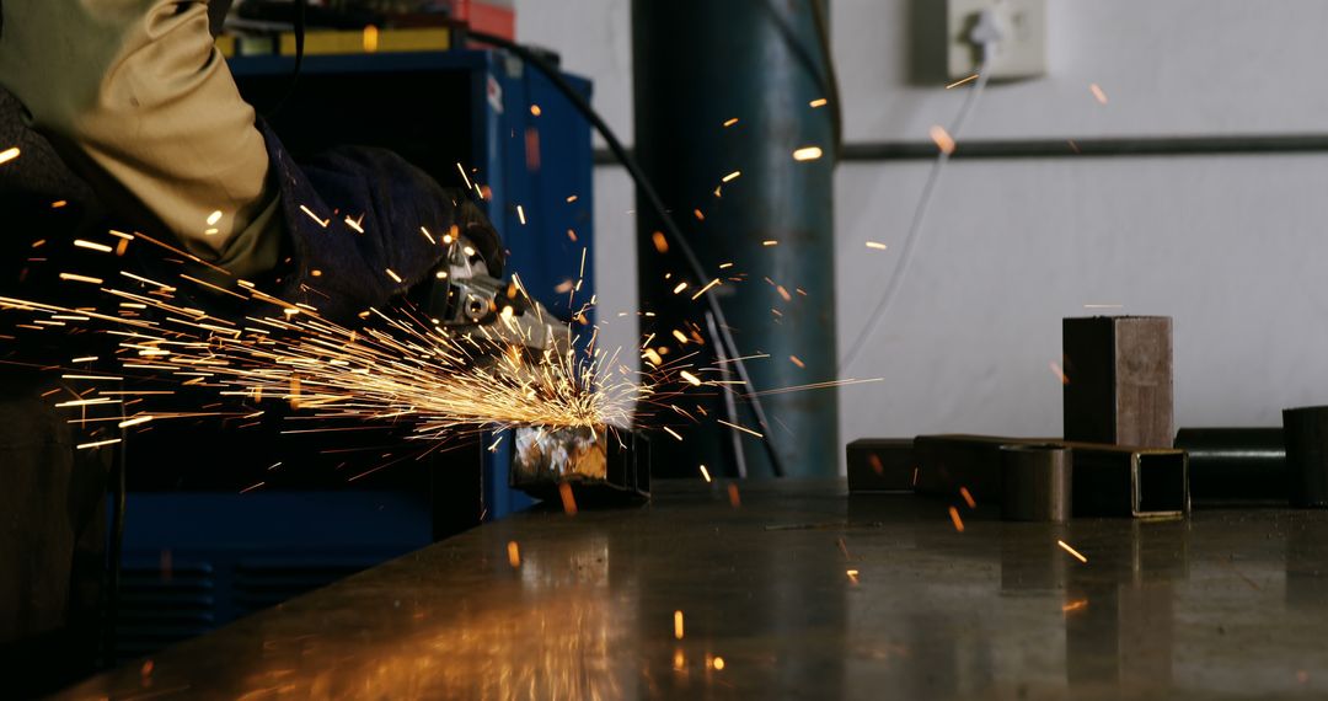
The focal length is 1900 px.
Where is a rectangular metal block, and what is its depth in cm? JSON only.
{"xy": [1090, 480], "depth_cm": 188.6}
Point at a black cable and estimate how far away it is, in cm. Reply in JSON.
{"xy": [654, 207], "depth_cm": 257.5}
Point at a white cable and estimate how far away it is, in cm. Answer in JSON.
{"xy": [919, 218], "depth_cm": 307.6}
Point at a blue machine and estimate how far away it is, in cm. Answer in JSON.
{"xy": [325, 513], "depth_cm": 237.2}
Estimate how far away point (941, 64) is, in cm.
305.6
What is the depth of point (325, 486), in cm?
244.8
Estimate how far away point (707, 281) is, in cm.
259.8
